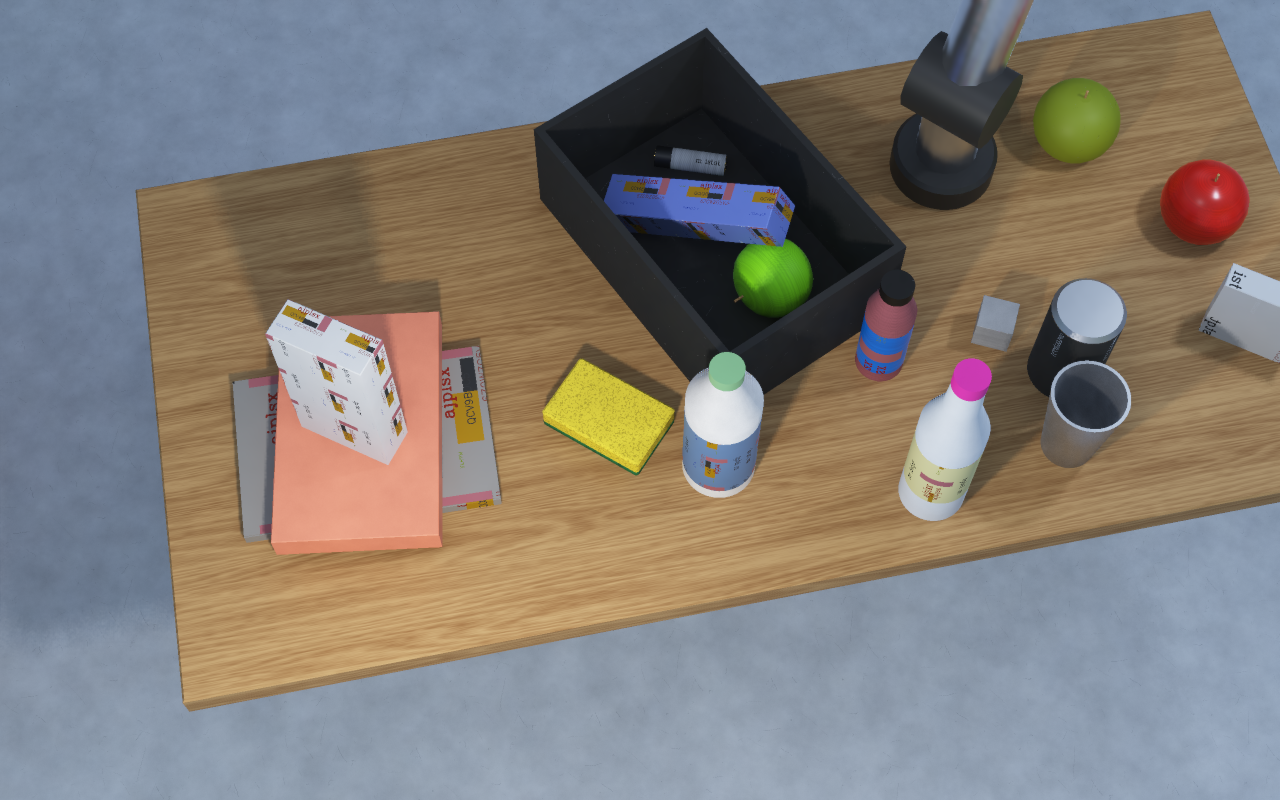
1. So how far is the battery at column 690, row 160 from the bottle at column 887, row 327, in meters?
Around 0.30 metres
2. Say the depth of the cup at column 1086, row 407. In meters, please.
Around 1.64 metres
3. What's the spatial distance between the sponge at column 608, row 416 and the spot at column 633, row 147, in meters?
Around 0.31 metres
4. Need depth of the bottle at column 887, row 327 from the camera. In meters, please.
Around 1.60 metres
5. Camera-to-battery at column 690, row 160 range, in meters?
Around 1.78 metres
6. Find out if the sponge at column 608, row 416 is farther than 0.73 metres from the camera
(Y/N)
Y
